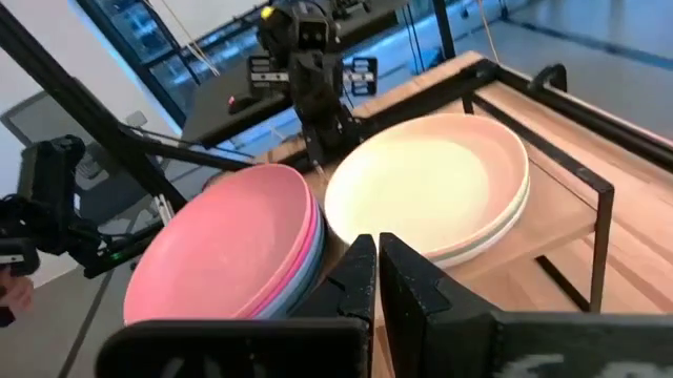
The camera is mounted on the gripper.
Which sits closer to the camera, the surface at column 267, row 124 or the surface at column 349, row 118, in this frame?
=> the surface at column 349, row 118
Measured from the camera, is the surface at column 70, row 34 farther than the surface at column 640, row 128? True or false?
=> true
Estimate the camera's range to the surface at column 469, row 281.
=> 26.3cm
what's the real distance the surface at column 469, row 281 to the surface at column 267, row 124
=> 87.2cm
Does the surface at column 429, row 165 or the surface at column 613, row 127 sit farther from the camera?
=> the surface at column 613, row 127
